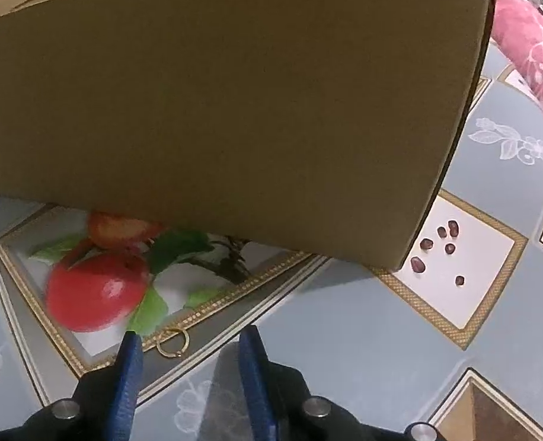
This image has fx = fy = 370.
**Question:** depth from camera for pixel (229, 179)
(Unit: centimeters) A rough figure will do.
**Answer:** Approximately 13cm.

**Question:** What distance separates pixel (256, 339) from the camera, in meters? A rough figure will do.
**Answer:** 0.11m.

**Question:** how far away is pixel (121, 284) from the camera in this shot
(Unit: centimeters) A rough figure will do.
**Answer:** About 15cm from the camera.

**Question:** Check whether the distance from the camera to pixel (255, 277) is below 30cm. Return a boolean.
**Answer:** True

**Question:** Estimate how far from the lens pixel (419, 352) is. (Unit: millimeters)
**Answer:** About 126mm.

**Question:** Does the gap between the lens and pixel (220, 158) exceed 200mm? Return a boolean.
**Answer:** False

